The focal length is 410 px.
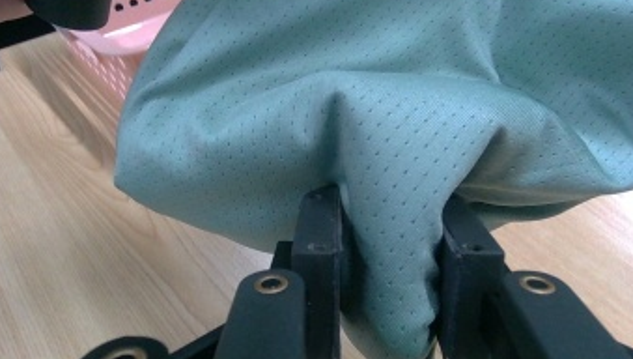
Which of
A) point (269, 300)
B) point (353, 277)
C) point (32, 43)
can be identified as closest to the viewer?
point (269, 300)

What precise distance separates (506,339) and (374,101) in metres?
0.049

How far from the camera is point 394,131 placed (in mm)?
79

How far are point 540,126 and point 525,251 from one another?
0.177 meters

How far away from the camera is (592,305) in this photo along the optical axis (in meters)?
0.207

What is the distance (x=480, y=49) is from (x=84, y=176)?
0.921 feet

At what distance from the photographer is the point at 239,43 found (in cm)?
9.5

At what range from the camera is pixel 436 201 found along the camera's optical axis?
0.078 metres

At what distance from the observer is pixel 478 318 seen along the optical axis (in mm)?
71

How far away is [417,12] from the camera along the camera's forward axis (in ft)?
0.293

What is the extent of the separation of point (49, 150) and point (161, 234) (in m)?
0.128

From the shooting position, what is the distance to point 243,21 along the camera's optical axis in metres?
0.095

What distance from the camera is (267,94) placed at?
9.3cm

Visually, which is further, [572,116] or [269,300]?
[572,116]

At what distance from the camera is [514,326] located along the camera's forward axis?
60mm

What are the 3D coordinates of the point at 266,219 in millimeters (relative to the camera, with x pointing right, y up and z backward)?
(-12, -10, -99)

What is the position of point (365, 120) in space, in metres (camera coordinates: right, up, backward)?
(0.010, 0.011, -0.080)

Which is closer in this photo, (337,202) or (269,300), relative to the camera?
(269,300)

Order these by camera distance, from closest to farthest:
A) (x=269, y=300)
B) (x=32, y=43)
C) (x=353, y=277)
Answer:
(x=269, y=300) → (x=353, y=277) → (x=32, y=43)

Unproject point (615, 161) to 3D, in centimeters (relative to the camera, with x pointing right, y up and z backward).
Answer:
(6.7, 0.4, -8.6)

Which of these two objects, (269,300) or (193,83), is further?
(193,83)

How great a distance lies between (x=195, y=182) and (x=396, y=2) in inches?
2.41

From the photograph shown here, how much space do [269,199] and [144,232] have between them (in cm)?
18.6
